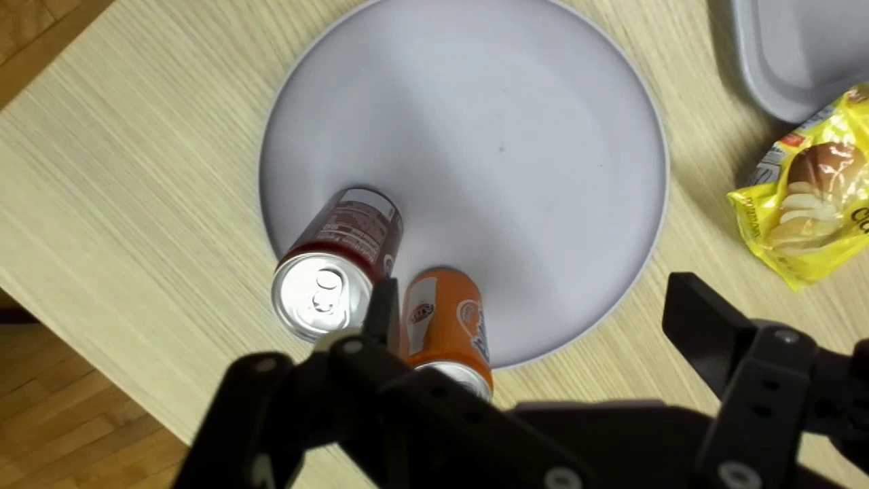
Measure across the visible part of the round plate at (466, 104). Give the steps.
Real size ≈ 25.7 cm
Opposite edges: (296, 65), (650, 249)
Size in the image = sqrt((650 - 296)^2 + (249 - 65)^2) = 399 px
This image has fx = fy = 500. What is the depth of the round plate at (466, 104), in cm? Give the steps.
Depth = focal length * real size / size in the image = 500 * 25.7 / 399 = 32.2 cm
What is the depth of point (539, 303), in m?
0.362
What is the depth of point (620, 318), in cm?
37.3
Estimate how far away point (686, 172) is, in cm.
32.9
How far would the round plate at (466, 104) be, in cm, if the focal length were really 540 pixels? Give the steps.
Depth = focal length * real size / size in the image = 540 * 25.7 / 399 = 34.8 cm
